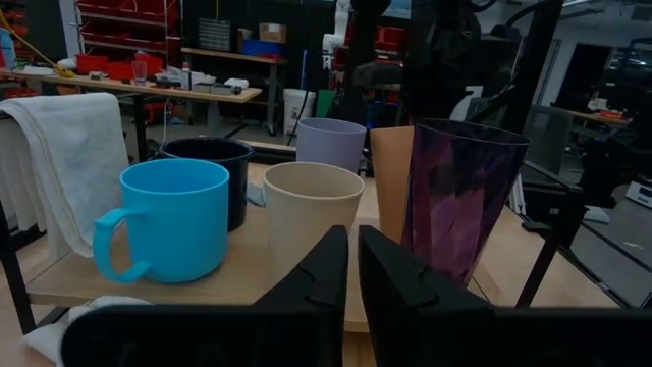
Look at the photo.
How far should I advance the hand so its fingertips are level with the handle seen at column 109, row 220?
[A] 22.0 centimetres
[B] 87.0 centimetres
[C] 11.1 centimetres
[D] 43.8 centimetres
C

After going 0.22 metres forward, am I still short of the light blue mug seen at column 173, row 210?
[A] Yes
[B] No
B

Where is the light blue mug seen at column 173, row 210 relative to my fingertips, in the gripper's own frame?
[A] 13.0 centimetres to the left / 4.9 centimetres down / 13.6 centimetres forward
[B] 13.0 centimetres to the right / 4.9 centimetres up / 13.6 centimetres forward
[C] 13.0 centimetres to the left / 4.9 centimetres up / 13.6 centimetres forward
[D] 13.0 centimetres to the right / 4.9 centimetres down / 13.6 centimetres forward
A

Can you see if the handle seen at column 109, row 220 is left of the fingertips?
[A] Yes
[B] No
A

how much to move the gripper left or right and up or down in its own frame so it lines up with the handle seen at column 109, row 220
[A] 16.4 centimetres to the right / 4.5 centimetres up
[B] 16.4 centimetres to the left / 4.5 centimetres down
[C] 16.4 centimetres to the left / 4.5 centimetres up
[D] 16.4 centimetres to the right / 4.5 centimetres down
B

